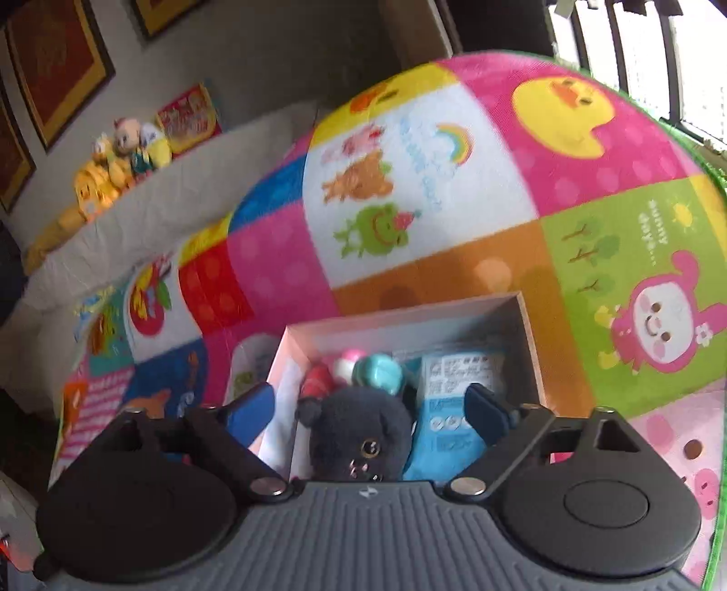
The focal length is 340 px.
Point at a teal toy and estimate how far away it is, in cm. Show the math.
Pixel: (377, 370)
Endpoints: (355, 364), (403, 379)
Span in the image = √((403 − 355)² + (379 − 364)²) = 50 px
Physical span ≈ 3.8 cm
Distance from the camera = focal length × physical span / span in the image = 340 × 3.8 / 50 = 25.8 cm
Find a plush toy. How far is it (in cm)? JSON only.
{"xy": [359, 428], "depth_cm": 18.8}
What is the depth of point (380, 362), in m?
0.25
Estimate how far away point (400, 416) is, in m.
0.20
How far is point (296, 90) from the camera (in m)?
0.91
